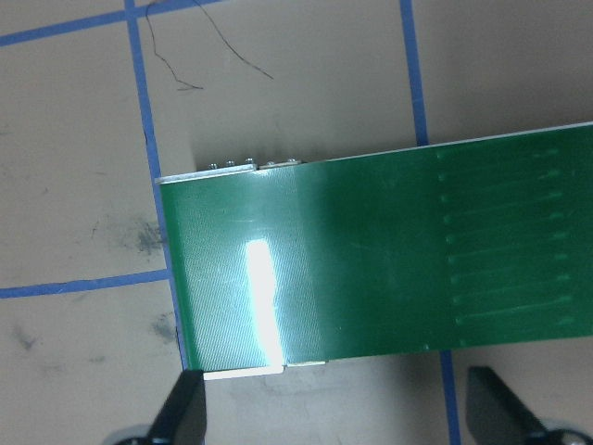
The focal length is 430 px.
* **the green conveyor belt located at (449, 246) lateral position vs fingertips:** Right: 9.6cm.
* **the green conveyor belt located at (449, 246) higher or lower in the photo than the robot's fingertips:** Higher.
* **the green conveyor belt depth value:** 31.0cm.
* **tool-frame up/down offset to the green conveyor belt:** Up: 2.6cm.
